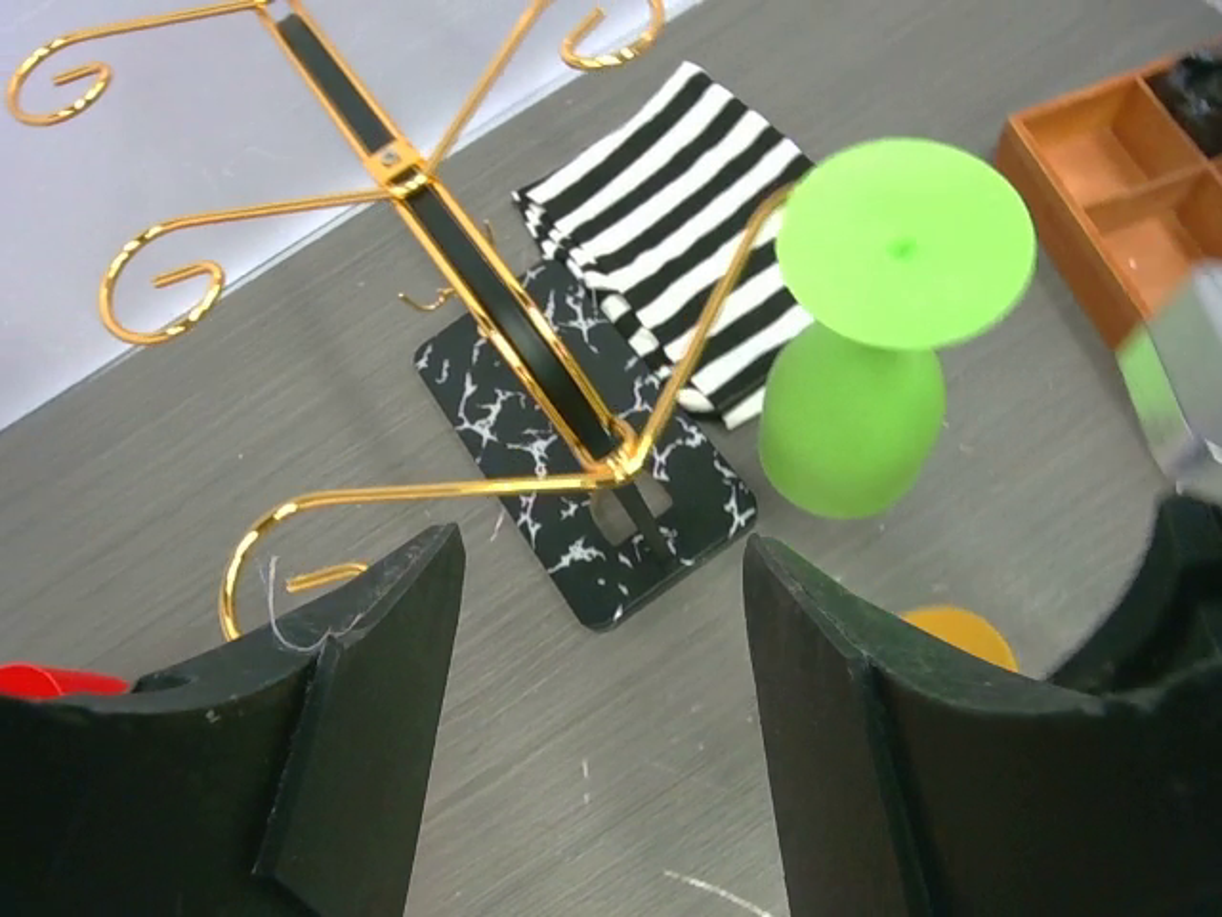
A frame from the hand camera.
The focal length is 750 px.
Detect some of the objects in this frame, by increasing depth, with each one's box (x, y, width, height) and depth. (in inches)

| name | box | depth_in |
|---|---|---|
| gold mug tree stand | [6, 0, 773, 640] | 10.7 |
| orange wooden tray | [997, 55, 225, 295] | 19.0 |
| black and white striped cloth | [514, 63, 297, 365] | 23.3 |

